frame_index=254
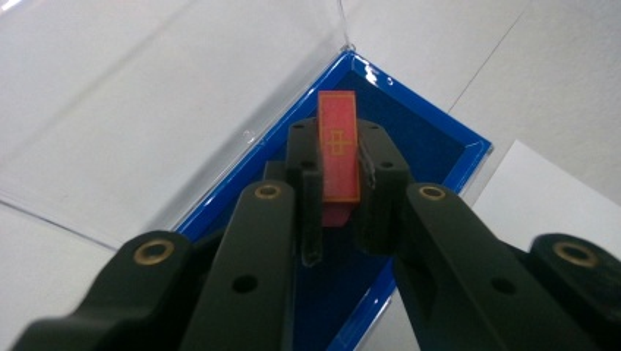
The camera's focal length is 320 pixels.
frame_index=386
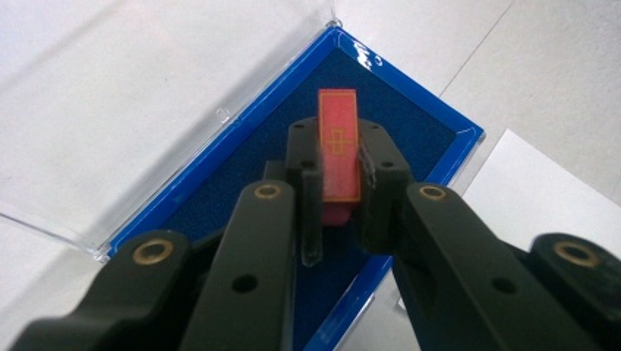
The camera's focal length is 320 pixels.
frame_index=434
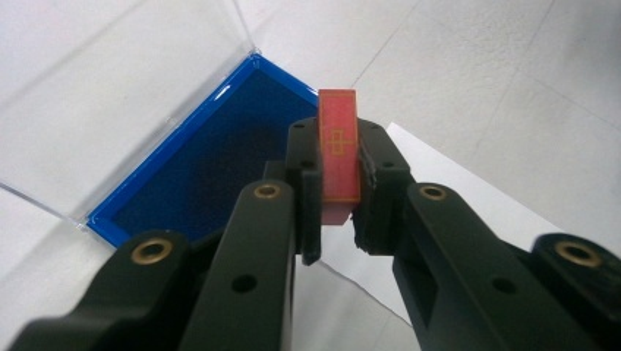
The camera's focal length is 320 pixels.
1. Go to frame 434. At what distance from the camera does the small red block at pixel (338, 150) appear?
about 0.101 m
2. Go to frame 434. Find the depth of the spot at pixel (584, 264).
about 0.061 m
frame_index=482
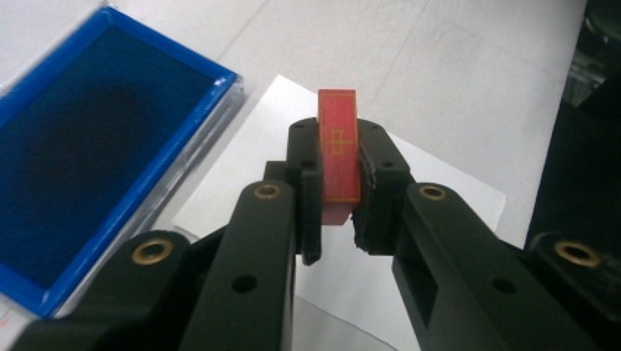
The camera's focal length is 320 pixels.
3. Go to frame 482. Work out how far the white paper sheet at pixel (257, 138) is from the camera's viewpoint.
about 0.172 m
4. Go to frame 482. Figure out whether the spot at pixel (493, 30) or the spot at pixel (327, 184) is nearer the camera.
the spot at pixel (327, 184)
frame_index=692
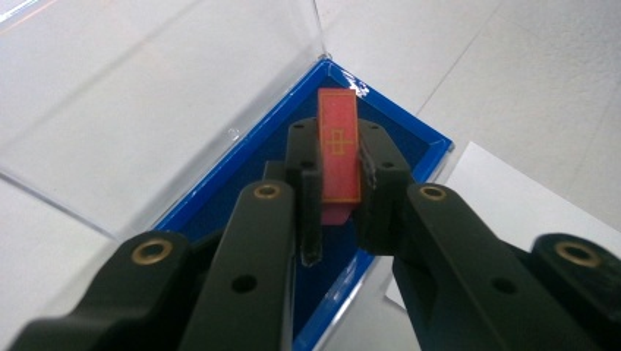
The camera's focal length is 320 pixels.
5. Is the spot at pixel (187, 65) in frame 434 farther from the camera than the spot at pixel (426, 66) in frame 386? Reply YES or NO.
YES
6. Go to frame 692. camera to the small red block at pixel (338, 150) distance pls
about 0.101 m
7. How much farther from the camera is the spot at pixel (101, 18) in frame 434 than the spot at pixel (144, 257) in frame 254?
0.149 m
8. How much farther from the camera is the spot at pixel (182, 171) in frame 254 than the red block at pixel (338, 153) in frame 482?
0.053 m
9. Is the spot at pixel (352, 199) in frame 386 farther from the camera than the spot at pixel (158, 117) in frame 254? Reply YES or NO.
NO
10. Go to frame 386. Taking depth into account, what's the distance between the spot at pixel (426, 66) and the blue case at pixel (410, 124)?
about 0.046 m
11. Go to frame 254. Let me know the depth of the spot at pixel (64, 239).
about 0.142 m
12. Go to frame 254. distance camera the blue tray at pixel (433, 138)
about 0.146 m
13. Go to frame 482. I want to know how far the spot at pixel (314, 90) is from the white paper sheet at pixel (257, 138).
about 0.046 m
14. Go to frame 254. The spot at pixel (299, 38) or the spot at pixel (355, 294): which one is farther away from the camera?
the spot at pixel (299, 38)
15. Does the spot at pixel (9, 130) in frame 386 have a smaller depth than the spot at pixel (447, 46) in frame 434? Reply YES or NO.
YES
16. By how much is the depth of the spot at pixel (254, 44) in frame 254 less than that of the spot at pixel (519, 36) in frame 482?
0.046 m
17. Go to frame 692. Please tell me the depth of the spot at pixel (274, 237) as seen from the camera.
about 0.064 m
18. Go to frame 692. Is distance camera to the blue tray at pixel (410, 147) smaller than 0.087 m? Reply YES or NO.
NO
